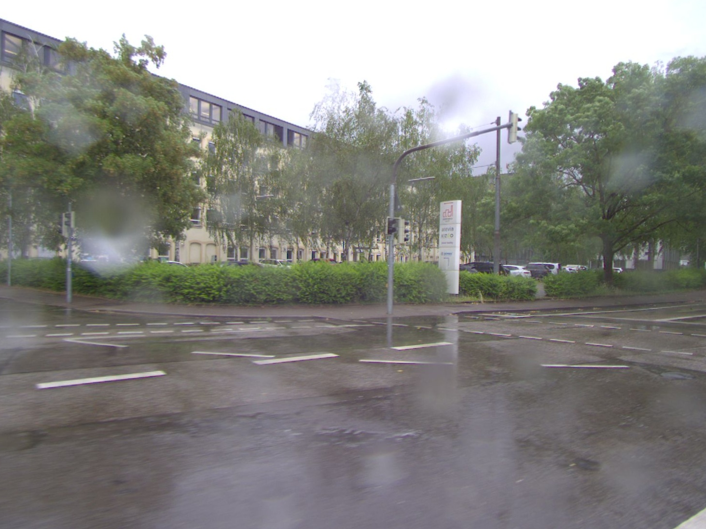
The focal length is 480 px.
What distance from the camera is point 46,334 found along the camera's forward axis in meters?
9.18

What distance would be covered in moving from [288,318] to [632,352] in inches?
409

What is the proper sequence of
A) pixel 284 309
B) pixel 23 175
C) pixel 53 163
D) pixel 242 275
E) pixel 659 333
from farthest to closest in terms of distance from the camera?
1. pixel 53 163
2. pixel 23 175
3. pixel 242 275
4. pixel 284 309
5. pixel 659 333

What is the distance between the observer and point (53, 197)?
2008cm

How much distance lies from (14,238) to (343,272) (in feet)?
66.7

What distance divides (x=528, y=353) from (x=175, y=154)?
1584cm

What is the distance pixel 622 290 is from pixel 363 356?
19.9 m

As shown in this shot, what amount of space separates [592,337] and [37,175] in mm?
20364

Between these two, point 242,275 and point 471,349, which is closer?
point 471,349

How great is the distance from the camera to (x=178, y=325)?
1597cm

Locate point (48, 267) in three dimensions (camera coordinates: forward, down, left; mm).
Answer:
(21176, 148, 13978)

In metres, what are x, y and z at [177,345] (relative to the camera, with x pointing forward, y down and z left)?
(15.95, 2.68, 5.99)

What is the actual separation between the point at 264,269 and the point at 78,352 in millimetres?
8893

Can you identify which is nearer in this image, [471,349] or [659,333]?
[471,349]

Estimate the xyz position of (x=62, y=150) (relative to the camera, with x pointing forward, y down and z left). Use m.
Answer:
(19.23, -4.56, 12.08)

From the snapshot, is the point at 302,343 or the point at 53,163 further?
the point at 53,163

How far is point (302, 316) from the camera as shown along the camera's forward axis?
14.2m

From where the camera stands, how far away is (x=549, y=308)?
82.3ft

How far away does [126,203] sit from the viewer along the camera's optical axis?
1767 cm

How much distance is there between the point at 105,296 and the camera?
58.1 feet

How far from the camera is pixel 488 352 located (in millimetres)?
8541

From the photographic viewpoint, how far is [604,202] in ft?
102

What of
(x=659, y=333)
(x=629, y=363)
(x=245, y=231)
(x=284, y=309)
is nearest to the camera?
(x=629, y=363)
